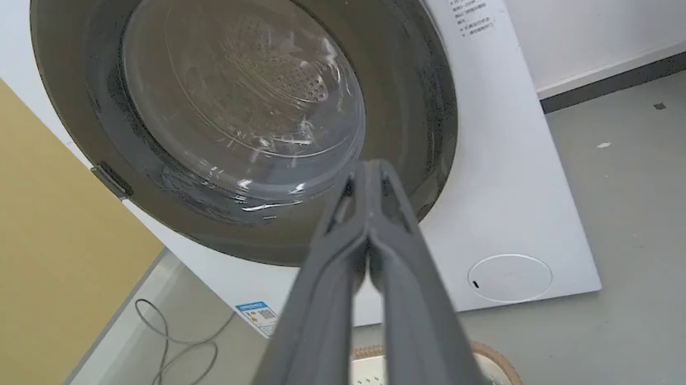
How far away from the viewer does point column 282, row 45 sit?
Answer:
459 millimeters
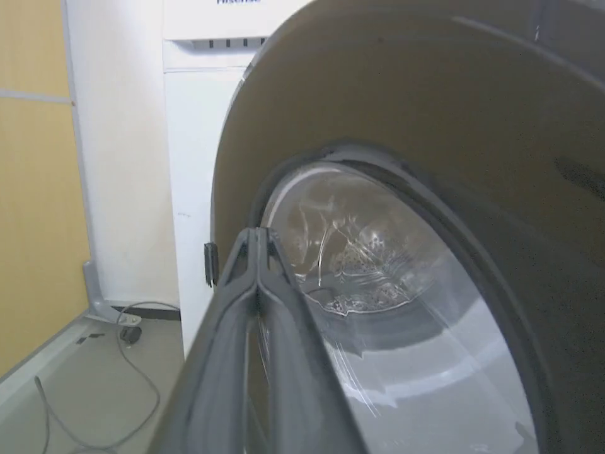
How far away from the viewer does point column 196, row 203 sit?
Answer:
431 millimeters
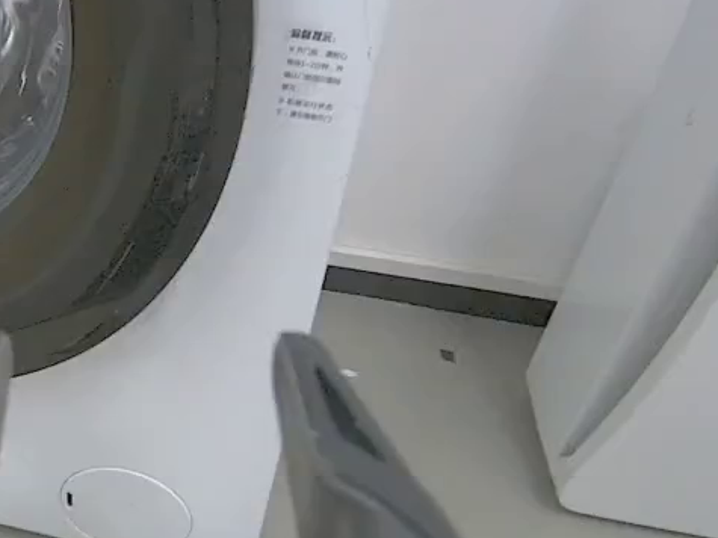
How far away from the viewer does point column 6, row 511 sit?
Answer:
591 millimeters
